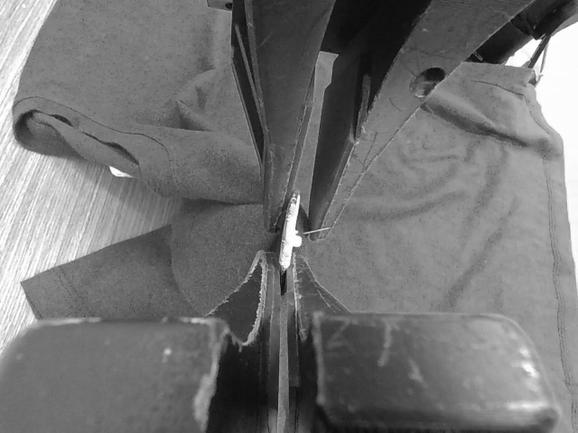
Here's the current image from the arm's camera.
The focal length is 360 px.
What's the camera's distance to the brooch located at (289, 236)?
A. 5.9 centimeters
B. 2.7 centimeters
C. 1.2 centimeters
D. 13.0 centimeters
D.
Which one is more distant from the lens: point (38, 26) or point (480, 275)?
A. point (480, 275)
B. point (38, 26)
A.
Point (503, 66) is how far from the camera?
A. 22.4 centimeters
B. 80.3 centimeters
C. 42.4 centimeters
C.
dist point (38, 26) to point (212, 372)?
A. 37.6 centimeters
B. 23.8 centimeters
A.
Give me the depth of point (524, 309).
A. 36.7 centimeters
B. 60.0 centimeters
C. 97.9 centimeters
A.
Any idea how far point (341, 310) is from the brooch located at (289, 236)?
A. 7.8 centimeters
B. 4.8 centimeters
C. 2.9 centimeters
B.
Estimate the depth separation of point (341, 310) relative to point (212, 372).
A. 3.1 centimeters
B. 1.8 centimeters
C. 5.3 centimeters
C.
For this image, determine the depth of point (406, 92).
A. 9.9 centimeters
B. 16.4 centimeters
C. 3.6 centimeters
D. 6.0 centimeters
A.
